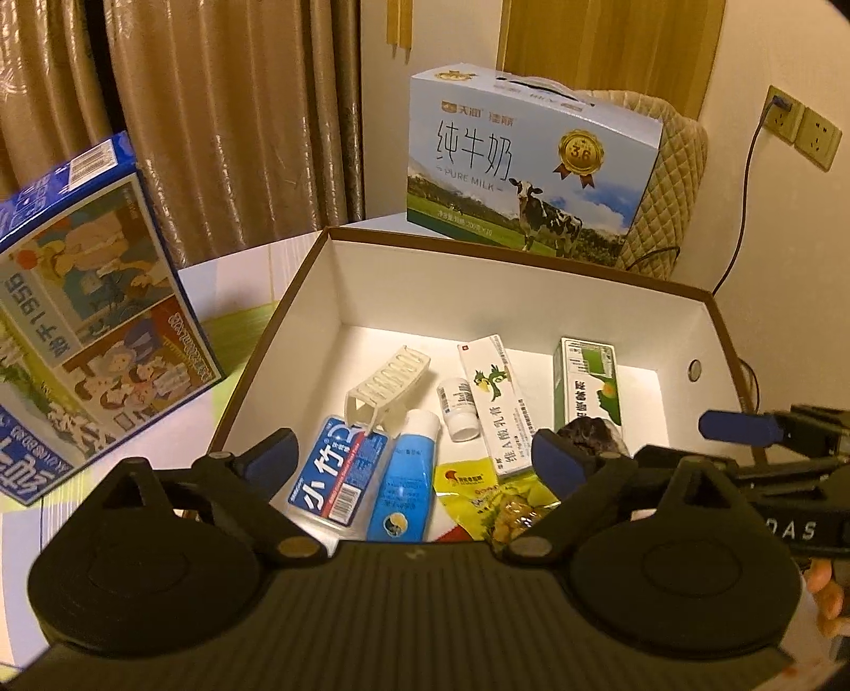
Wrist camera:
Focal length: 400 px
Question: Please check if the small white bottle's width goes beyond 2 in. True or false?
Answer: false

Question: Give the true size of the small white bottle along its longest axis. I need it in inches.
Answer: about 2.1 in

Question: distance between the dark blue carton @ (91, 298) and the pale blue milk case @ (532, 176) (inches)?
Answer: about 16.3 in

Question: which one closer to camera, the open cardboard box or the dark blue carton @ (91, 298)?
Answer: the dark blue carton

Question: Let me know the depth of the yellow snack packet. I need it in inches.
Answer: about 10.1 in

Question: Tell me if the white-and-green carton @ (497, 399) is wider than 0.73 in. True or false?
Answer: true

